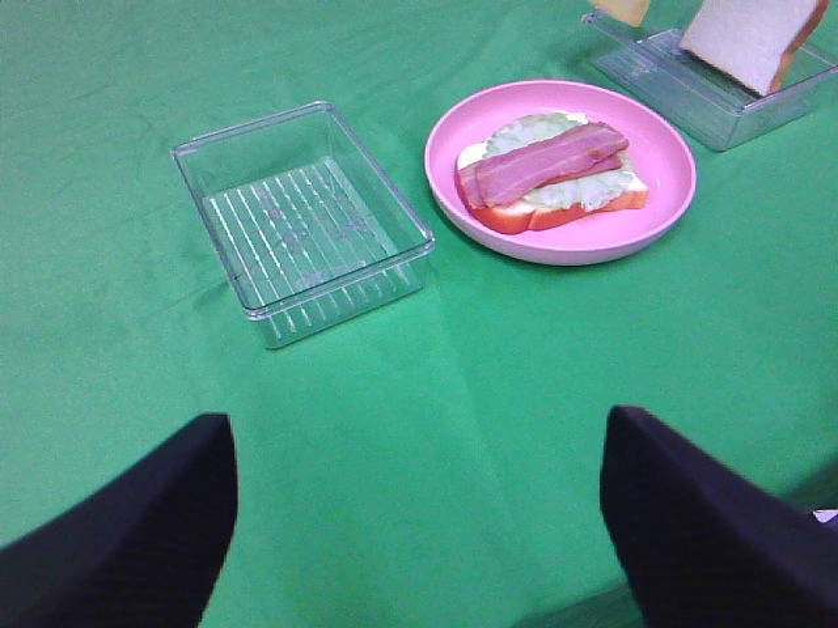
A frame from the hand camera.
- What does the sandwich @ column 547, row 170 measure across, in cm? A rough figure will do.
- 14 cm.
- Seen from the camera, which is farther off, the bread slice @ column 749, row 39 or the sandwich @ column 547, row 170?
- The bread slice.
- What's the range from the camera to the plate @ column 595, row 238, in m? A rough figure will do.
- 0.49 m.
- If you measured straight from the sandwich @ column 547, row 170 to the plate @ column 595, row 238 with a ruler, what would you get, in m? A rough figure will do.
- 0.06 m.
